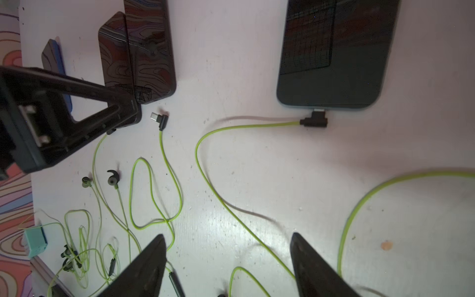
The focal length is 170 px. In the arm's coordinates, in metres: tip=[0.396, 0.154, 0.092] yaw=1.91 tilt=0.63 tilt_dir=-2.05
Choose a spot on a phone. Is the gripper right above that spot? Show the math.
Phone: at (334, 51)
Spot straight below the gripper: (266, 201)
Gap right in the picture ≈ 0.056 m
Gap up in the picture ≈ 0.120 m
Picture right, in the arm's axes = (cos(yaw), sin(yaw)) = (cos(1.91), sin(1.91)) = (-0.333, 0.943)
Picture up, in the arm's axes = (-sin(yaw), cos(yaw)) = (-0.943, -0.333)
Move = gap right × picture right + gap up × picture up = 0.056 × (-0.333, 0.943) + 0.120 × (-0.943, -0.333) = (-0.132, 0.013) m
Goal = tip + move = (0.396, 0.154) + (-0.132, 0.013) = (0.264, 0.167) m
Distance to move = √((-0.132)² + 0.013²) = 0.133 m
Lined up (within 0.02 m)? 0.133 ≥ 0.02, so no
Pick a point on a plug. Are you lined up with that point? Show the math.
Plug: at (315, 120)
Spot straight below the gripper: (266, 201)
Gap right in the picture ≈ 0.043 m
Gap up in the picture ≈ 0.072 m
Picture right, in the arm's axes = (cos(yaw), sin(yaw)) = (cos(1.91), sin(1.91)) = (-0.333, 0.943)
Picture up, in the arm's axes = (-sin(yaw), cos(yaw)) = (-0.943, -0.333)
Move = gap right × picture right + gap up × picture up = 0.043 × (-0.333, 0.943) + 0.072 × (-0.943, -0.333) = (-0.082, 0.017) m
Goal = tip + move = (0.396, 0.154) + (-0.082, 0.017) = (0.314, 0.171) m
Distance to move = √((-0.082)² + 0.017²) = 0.084 m
Lined up (within 0.02 m)? 0.084 ≥ 0.02, so no
